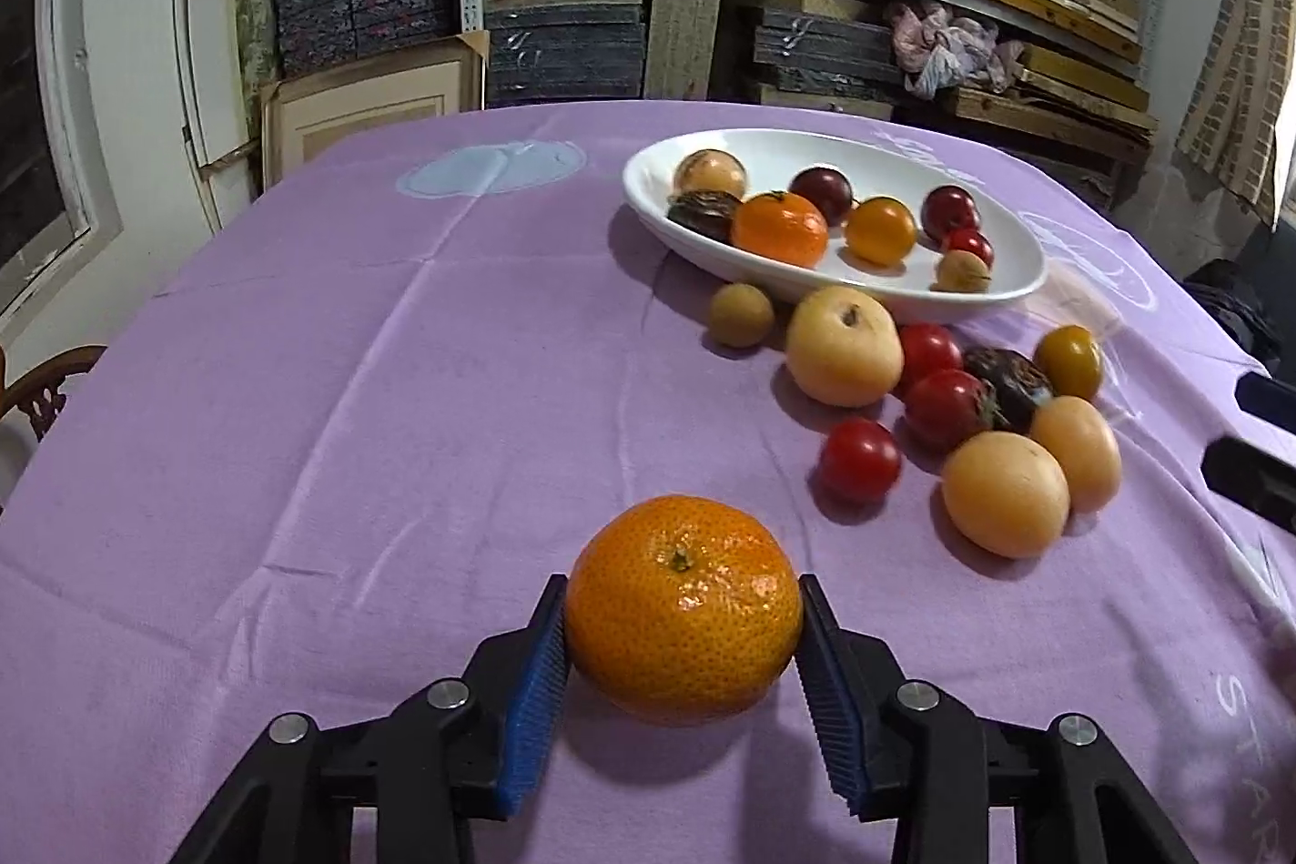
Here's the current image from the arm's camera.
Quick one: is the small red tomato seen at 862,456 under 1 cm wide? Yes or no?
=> no
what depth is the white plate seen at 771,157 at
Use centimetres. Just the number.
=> 37.6
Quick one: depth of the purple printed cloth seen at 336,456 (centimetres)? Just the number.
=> 18.0
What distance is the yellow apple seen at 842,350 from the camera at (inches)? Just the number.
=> 7.4
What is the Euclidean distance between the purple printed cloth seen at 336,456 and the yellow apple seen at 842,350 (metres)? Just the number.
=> 0.189
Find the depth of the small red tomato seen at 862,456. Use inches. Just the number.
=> 6.5
